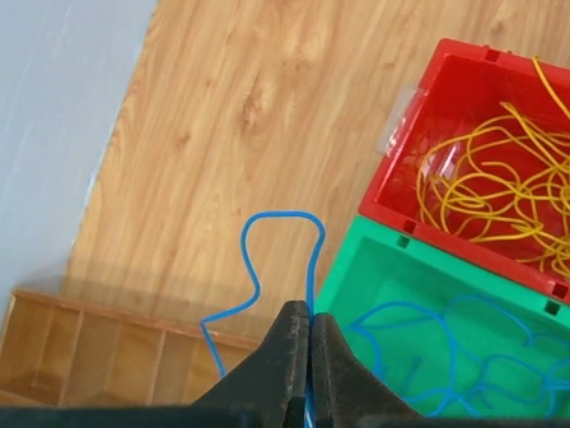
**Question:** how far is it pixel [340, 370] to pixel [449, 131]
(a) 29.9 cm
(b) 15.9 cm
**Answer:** a

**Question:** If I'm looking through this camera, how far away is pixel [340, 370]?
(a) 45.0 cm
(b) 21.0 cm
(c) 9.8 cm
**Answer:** c

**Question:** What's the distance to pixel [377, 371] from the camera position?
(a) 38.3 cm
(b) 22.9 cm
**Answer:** a

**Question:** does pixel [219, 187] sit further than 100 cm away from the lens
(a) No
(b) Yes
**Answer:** a

